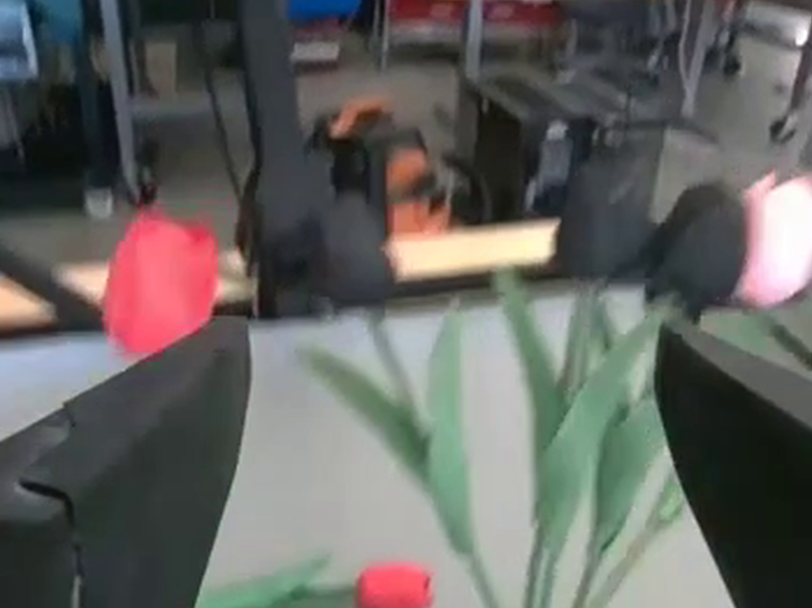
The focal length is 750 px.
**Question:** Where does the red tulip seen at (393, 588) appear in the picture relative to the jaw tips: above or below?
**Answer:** Below

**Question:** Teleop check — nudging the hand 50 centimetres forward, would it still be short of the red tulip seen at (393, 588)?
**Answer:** No

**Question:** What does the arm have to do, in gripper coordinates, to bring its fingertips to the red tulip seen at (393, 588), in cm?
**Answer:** 0.8 left / 31.5 down / 25.0 forward

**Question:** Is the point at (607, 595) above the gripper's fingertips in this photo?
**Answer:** No

